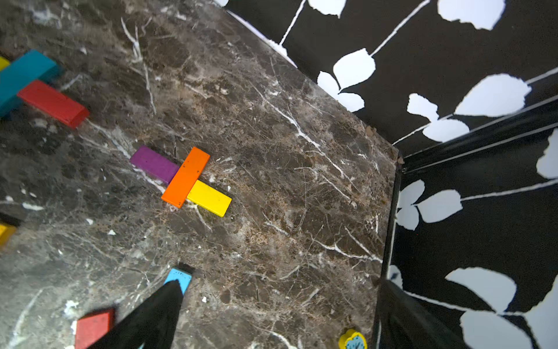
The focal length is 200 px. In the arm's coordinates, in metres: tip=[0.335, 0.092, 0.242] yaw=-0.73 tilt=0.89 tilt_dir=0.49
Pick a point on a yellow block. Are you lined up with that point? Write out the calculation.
Yellow block: at (204, 195)
Going straight down, the gripper lands at: (217, 267)
Offset right in the picture ≈ -0.034 m
Offset up in the picture ≈ 0.095 m
Picture right, in the arm's axes = (cos(yaw), sin(yaw)) = (cos(-0.73), sin(-0.73)) = (0.745, -0.667)
Picture up, in the arm's axes = (-sin(yaw), cos(yaw)) = (0.667, 0.745)
Move = offset right × picture right + offset up × picture up = -0.034 × (0.745, -0.667) + 0.095 × (0.667, 0.745) = (0.038, 0.093) m
Target = tip + move = (0.335, 0.092) + (0.038, 0.093) = (0.373, 0.185) m
Distance to move = √(0.038² + 0.093²) = 0.100 m
Lined up (within 0.02 m)? 0.100 ≥ 0.02, so no
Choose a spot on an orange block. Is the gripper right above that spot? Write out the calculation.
Orange block: at (179, 188)
Going straight down, the gripper lands at: (217, 267)
Offset right in the picture ≈ -0.070 m
Offset up in the picture ≈ 0.101 m
Picture right, in the arm's axes = (cos(yaw), sin(yaw)) = (cos(-0.73), sin(-0.73)) = (0.745, -0.667)
Picture up, in the arm's axes = (-sin(yaw), cos(yaw)) = (0.667, 0.745)
Move = offset right × picture right + offset up × picture up = -0.070 × (0.745, -0.667) + 0.101 × (0.667, 0.745) = (0.015, 0.122) m
Target = tip + move = (0.335, 0.092) + (0.015, 0.122) = (0.350, 0.214) m
Distance to move = √(0.015² + 0.122²) = 0.123 m
Lined up (within 0.02 m)? 0.123 ≥ 0.02, so no
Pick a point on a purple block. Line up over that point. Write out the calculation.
Purple block: at (146, 159)
Going straight down, the gripper lands at: (217, 267)
Offset right in the picture ≈ -0.118 m
Offset up in the picture ≈ 0.135 m
Picture right, in the arm's axes = (cos(yaw), sin(yaw)) = (cos(-0.73), sin(-0.73)) = (0.745, -0.667)
Picture up, in the arm's axes = (-sin(yaw), cos(yaw)) = (0.667, 0.745)
Move = offset right × picture right + offset up × picture up = -0.118 × (0.745, -0.667) + 0.135 × (0.667, 0.745) = (0.002, 0.179) m
Target = tip + move = (0.335, 0.092) + (0.002, 0.179) = (0.337, 0.271) m
Distance to move = √(0.002² + 0.179²) = 0.179 m
Lined up to begin with (within 0.02 m)? 0.179 ≥ 0.02, so no
